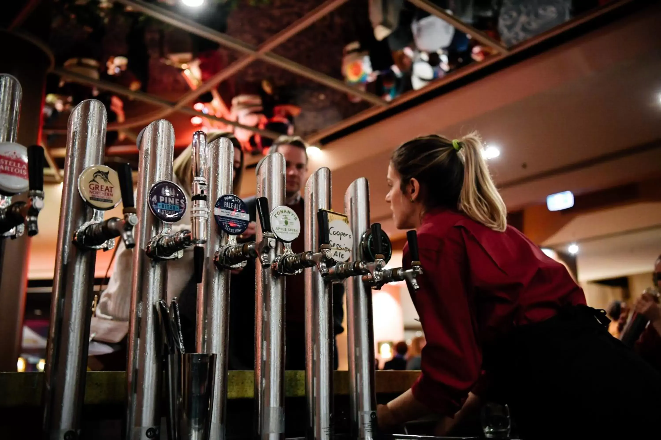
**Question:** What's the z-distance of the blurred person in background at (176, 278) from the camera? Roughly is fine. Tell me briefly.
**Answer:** The blurred person in background at (176, 278) is at a depth of 291 centimetres.

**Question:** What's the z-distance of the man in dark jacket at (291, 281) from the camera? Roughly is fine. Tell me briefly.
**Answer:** The man in dark jacket at (291, 281) is at a depth of 328 centimetres.

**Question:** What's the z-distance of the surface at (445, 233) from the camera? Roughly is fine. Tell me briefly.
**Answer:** The surface at (445, 233) is at a depth of 259 centimetres.

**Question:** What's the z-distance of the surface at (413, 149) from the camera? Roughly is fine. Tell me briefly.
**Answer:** The surface at (413, 149) is at a depth of 284 centimetres.

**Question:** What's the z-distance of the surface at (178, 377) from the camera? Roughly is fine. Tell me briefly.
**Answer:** The surface at (178, 377) is at a depth of 196 centimetres.

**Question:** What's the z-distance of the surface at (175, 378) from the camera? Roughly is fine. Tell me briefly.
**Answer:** The surface at (175, 378) is at a depth of 196 centimetres.

